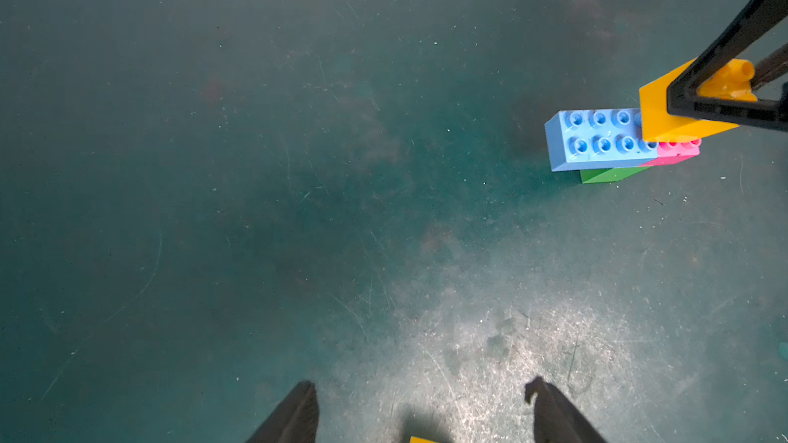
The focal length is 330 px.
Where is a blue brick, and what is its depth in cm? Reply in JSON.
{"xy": [591, 137], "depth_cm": 20.2}
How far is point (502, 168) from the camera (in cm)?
25.3
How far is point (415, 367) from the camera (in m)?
0.22
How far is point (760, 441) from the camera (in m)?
0.24
